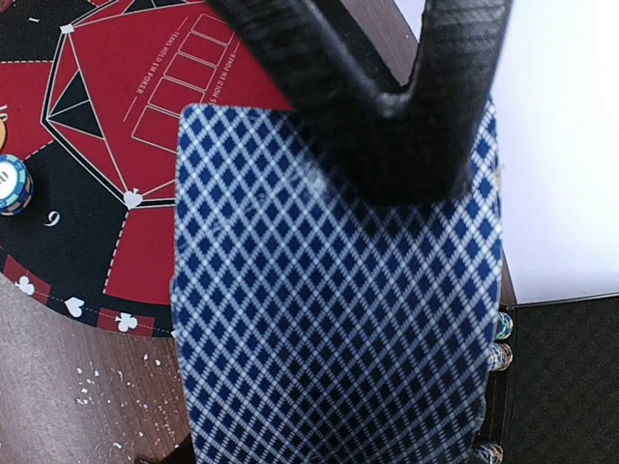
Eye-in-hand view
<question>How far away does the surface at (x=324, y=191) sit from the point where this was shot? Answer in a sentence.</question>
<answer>Along the camera's viewing axis, the surface at (x=324, y=191) is 6 cm out.</answer>
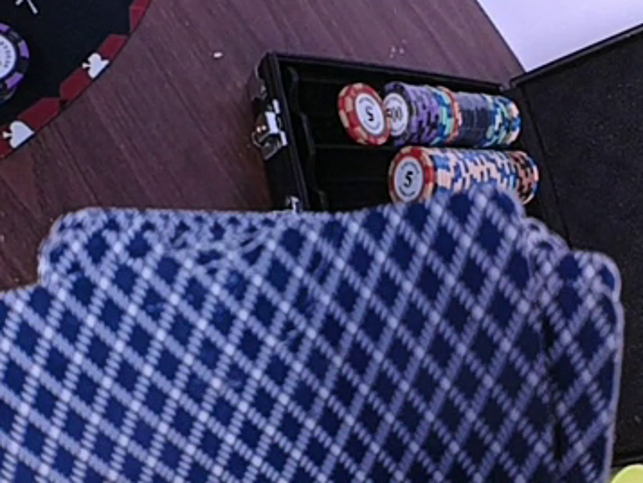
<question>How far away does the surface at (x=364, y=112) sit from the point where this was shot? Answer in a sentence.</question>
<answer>Along the camera's viewing axis, the surface at (x=364, y=112) is 36 cm out.</answer>
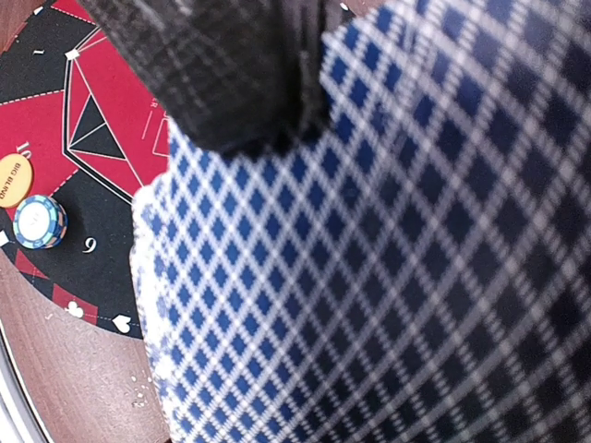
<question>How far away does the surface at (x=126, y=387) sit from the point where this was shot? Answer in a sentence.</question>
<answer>Along the camera's viewing axis, the surface at (x=126, y=387) is 20 cm out.</answer>
